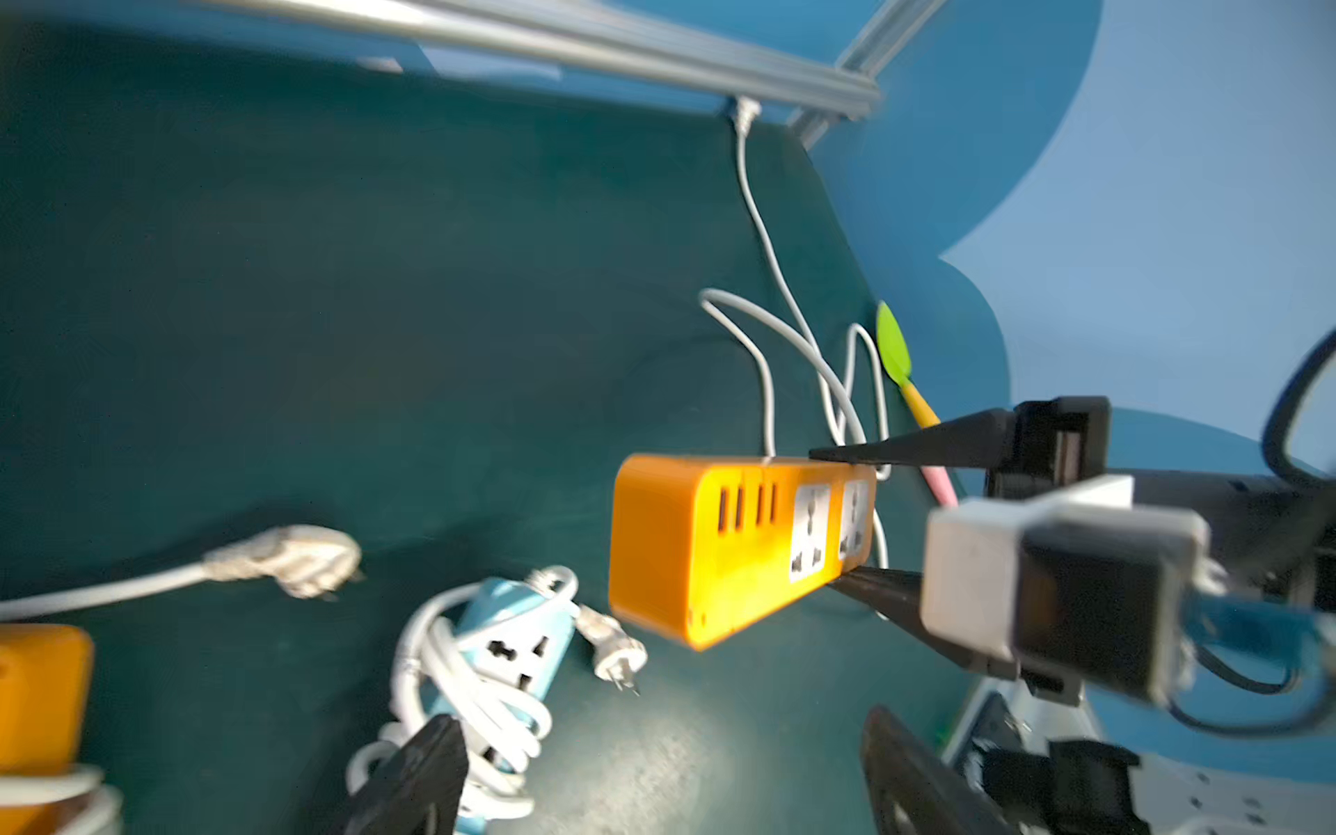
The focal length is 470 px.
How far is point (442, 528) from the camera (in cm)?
28.6
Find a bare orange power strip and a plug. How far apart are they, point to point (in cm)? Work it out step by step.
Bare orange power strip: at (735, 534), depth ≈ 14.3 cm
Plug: at (619, 653), depth ≈ 29.4 cm
Gap in the image plane ≈ 10.6 cm
Depth gap = 29.4 - 14.3 = 15.1 cm
Distance = sqrt(gap in the image plane^2 + depth gap^2) = sqrt(10.6^2 + 15.1^2) = 18.4 cm
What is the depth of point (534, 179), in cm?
38.8
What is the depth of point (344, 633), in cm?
24.8
